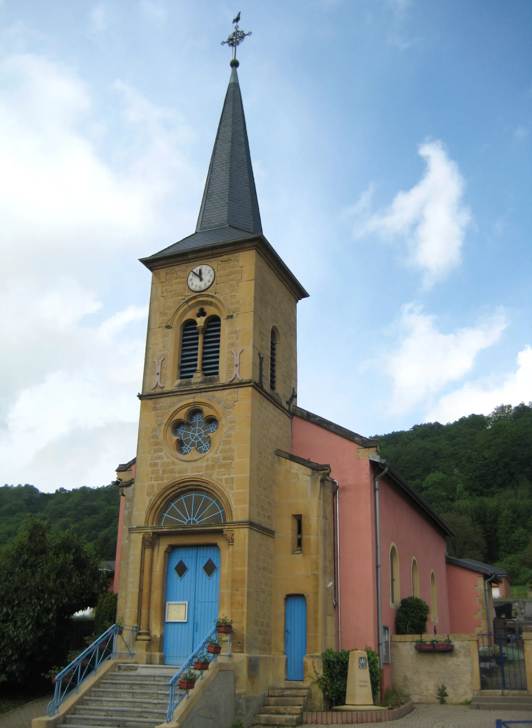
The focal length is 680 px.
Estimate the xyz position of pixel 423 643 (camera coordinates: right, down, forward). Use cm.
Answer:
(387, 688, 1661)

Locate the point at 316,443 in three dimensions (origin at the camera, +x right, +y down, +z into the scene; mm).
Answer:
(1385, 2166, 18516)

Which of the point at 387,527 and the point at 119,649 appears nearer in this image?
the point at 119,649

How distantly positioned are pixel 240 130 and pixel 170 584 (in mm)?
14571

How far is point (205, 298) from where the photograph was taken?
60.2 feet

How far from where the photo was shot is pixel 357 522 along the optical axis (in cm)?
1722

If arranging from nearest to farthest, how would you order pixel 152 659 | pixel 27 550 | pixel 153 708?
pixel 153 708 → pixel 152 659 → pixel 27 550

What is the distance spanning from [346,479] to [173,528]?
4.73 meters

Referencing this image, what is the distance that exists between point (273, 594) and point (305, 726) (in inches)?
126

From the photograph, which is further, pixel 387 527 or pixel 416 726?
pixel 387 527

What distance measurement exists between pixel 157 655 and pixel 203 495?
3.69 meters

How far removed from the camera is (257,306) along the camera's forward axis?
17.9 meters

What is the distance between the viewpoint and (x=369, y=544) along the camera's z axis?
16844mm

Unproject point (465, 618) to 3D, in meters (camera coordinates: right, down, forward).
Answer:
(8.13, 10.38, 27.56)

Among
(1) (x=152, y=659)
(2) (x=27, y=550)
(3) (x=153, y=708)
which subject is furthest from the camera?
(2) (x=27, y=550)

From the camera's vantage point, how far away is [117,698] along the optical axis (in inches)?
531

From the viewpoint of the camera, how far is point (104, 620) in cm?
1723

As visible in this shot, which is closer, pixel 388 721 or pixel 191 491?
pixel 388 721

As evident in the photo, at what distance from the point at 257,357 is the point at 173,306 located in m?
3.03

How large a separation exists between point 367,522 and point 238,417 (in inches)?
167

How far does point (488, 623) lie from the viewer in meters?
27.7

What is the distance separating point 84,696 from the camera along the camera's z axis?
13594 millimetres

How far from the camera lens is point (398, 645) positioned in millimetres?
16984
